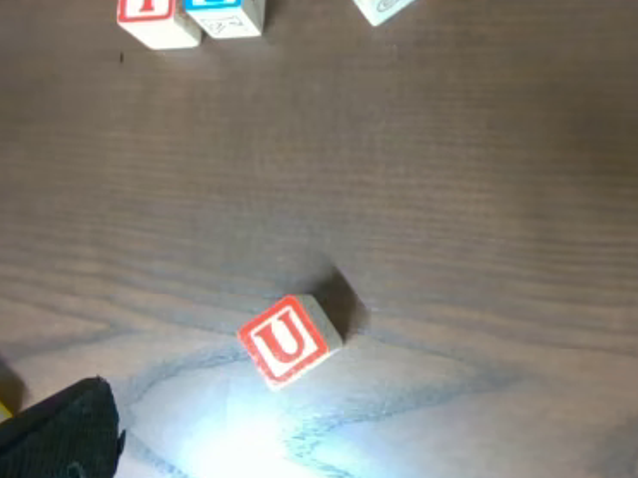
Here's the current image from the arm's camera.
How far is pixel (x=143, y=110) from where the picture was taken? Give it in millimeters. Reply in plain English.
Pixel (x=143, y=110) lies at roughly 308 millimeters from the camera.
i need the depth for pixel (x=241, y=150)
Give it in millimeters. Reply in plain English.
From the lens, pixel (x=241, y=150) is about 290 millimeters away.
From the camera, how far is pixel (x=251, y=186)? Give it in millimeters. Reply in plain English.
By my estimate, pixel (x=251, y=186) is 287 millimeters from the camera.
Measure how far pixel (x=241, y=150) and pixel (x=69, y=124) are from each other. Give it in millimeters. Reply in plain English.
Taking depth into account, pixel (x=241, y=150) and pixel (x=69, y=124) are 103 millimeters apart.
Is pixel (x=69, y=124) more distant from the camera than 620 millimeters?
no
